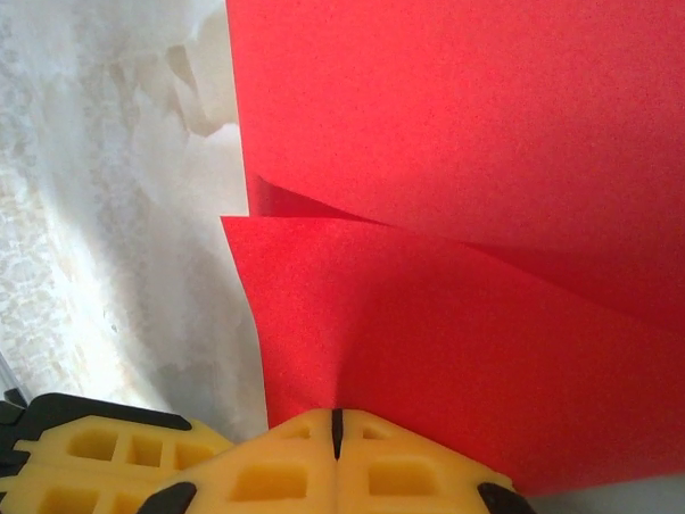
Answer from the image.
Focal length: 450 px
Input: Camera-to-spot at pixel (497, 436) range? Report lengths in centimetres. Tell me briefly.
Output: Roughly 6.8 centimeters from the viewpoint.
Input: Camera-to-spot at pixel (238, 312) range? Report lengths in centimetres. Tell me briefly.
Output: Roughly 11.5 centimeters from the viewpoint.
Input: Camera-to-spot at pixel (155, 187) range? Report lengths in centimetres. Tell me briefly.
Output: Roughly 13.1 centimeters from the viewpoint.
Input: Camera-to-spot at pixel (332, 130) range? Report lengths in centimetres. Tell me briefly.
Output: Roughly 7.9 centimeters from the viewpoint.
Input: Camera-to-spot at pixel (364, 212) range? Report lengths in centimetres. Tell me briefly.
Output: Roughly 7.7 centimeters from the viewpoint.
